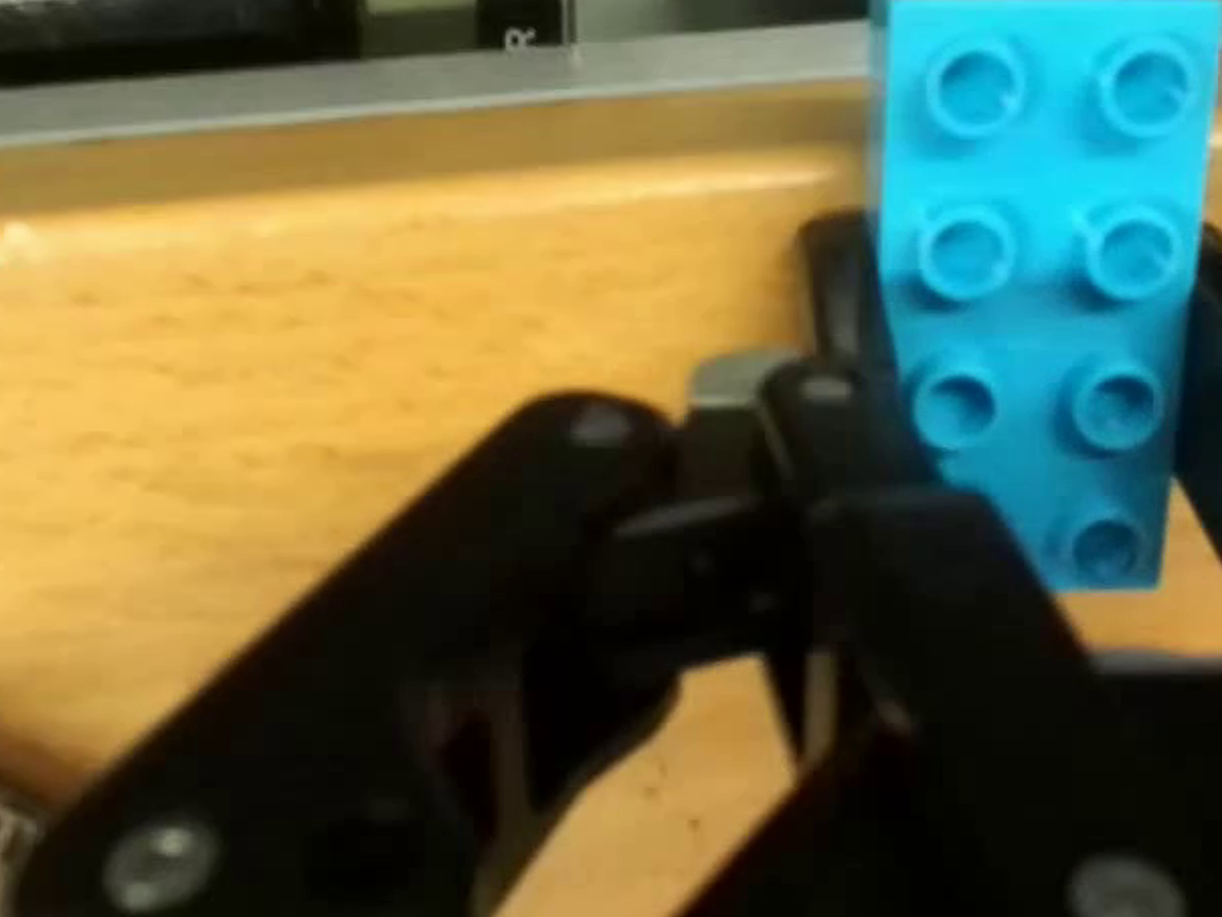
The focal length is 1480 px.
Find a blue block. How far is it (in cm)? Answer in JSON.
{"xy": [1044, 276], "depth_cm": 15.4}
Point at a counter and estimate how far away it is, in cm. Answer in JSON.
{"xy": [304, 385], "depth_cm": 17.0}
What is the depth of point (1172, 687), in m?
0.09
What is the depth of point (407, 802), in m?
0.08
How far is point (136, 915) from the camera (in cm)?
7.4
